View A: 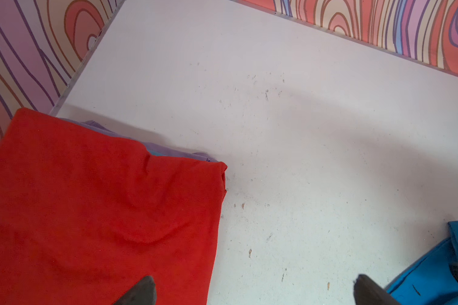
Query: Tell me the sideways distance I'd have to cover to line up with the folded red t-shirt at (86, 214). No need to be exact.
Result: Left: 17 cm
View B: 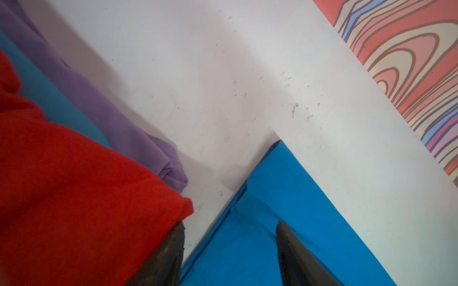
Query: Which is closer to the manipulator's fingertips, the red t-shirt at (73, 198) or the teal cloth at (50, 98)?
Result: The red t-shirt
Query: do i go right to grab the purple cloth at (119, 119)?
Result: No
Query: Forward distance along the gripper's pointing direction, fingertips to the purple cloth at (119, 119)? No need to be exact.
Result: 6 cm
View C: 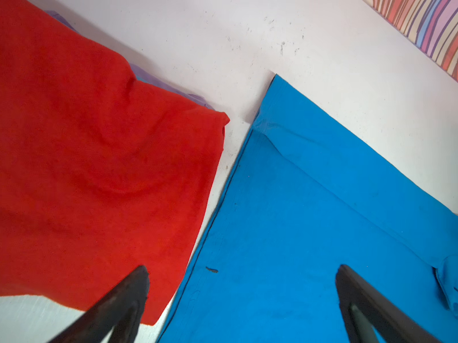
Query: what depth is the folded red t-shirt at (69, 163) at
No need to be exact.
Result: 14 cm
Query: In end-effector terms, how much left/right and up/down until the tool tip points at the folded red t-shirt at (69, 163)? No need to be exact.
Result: Left: 13 cm / up: 3 cm
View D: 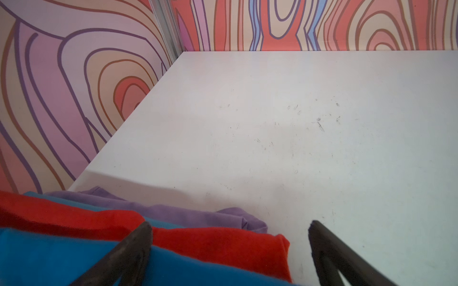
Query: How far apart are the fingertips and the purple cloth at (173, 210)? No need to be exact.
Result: 9 cm
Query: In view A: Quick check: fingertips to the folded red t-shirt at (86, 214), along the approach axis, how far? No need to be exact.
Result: 11 cm
